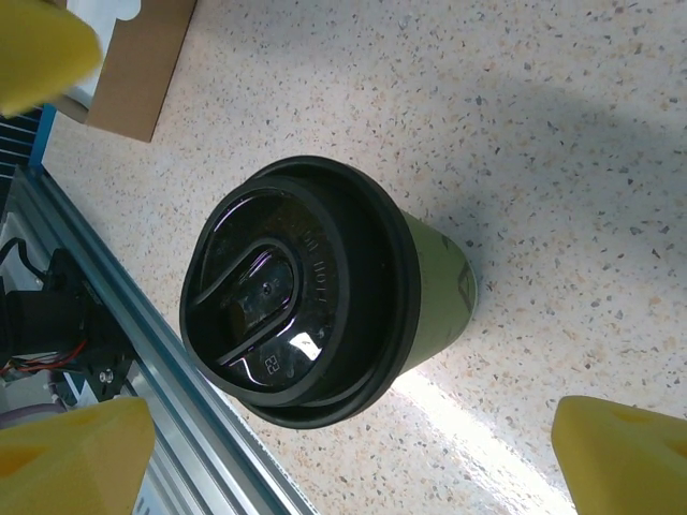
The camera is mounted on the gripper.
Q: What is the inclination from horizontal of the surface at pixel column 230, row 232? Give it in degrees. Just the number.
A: 3
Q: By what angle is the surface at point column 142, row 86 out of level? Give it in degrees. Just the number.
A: 84
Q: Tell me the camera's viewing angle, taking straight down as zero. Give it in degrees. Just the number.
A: 35
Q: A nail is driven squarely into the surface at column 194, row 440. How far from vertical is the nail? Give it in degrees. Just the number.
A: 1
